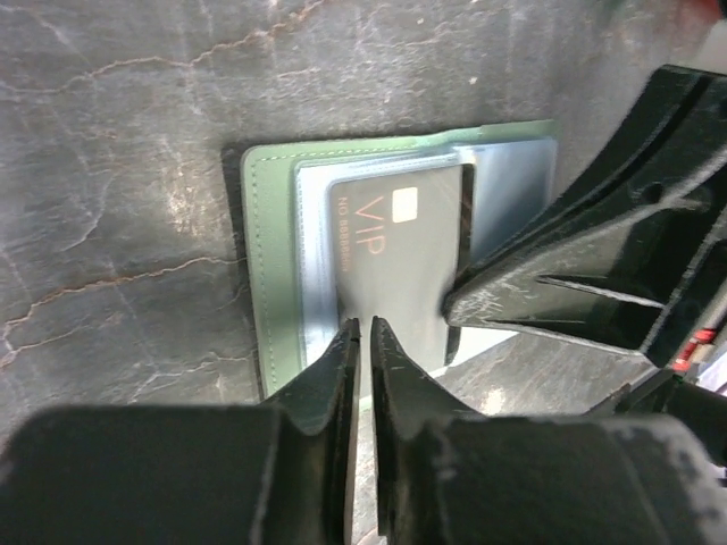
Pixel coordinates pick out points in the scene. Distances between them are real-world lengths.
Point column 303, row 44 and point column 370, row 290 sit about 7.9 centimeters from each other.
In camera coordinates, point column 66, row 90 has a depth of 9.6 centimeters.
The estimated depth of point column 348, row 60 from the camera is 13.7 centimeters.
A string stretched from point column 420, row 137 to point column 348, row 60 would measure 3.7 centimeters.
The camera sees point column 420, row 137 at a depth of 15.7 centimeters.
